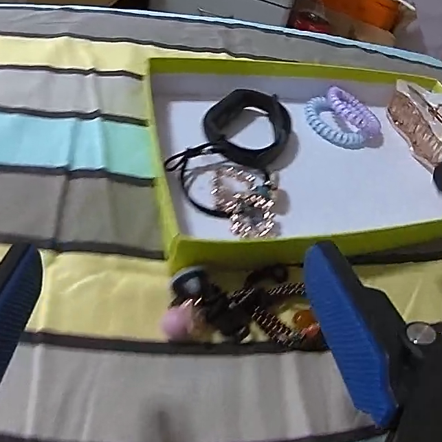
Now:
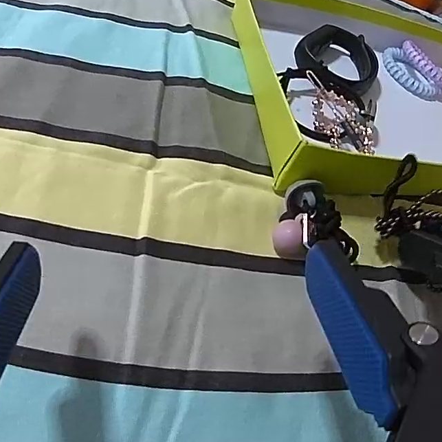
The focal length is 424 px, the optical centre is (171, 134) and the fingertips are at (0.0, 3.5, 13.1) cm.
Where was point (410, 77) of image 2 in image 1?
[334, 127]
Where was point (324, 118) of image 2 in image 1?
[224, 195]
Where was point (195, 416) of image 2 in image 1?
out of view
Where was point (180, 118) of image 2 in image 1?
[79, 212]
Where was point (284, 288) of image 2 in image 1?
[171, 369]
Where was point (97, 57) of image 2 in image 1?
[8, 156]
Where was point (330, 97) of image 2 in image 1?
[230, 172]
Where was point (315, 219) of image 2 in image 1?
[201, 303]
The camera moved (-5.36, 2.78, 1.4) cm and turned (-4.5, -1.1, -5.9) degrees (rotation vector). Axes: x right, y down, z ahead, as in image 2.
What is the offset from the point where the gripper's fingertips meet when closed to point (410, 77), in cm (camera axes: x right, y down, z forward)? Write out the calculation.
In image 1: (334, 127)
Lens distortion: too large to triangulate
Depth by eye ≈ 27.7 cm
Right of the camera ≈ 17.8 cm
Down from the camera ≈ -4.2 cm
From the fingertips = (right, down, depth) - fingertips = (17.8, -4.2, 27.7) - (0.0, 3.5, 13.1) = (17.8, -7.7, 14.6) cm
Between the fingers? no
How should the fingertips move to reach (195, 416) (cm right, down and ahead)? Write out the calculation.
In image 1: out of view, so can't triangulate
Depth by eye ≈ 12.3 cm
Right of the camera ≈ 0.8 cm
Down from the camera ≈ 9.8 cm
From the fingertips = (right, down, depth) - fingertips = (0.8, 9.8, 12.3) - (0.0, 3.5, 13.1) = (0.8, 6.3, -0.8) cm
Between the fingers? no
